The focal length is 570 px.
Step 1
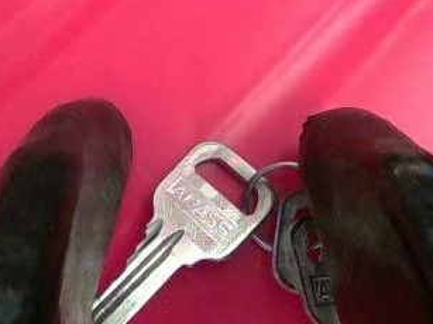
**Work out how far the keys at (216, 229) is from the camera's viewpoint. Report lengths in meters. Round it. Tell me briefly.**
The range from the camera to the keys at (216, 229) is 0.10m.

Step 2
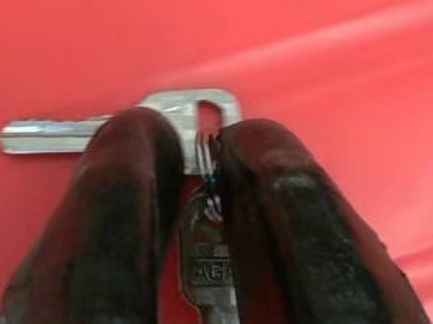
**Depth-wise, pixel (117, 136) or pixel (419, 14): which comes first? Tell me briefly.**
Weighing pixel (117, 136) against pixel (419, 14) for camera distance, the nearer is pixel (117, 136).

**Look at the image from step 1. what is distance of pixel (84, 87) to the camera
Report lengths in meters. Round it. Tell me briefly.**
Pixel (84, 87) is at a depth of 0.11m.

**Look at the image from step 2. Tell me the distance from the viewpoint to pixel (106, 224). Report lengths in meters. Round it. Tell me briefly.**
Pixel (106, 224) appears at a camera distance of 0.06m.

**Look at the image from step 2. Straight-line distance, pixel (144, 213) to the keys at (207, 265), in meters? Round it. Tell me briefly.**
Pixel (144, 213) and the keys at (207, 265) sit about 0.03m from each other.

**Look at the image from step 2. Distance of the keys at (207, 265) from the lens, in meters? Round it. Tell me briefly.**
The z-distance from the camera to the keys at (207, 265) is 0.10m.

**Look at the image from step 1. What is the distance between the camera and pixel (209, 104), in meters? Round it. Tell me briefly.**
Looking through the camera, pixel (209, 104) is about 0.11m away.

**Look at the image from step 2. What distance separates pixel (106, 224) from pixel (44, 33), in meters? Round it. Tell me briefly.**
From pixel (106, 224) to pixel (44, 33) it is 0.07m.

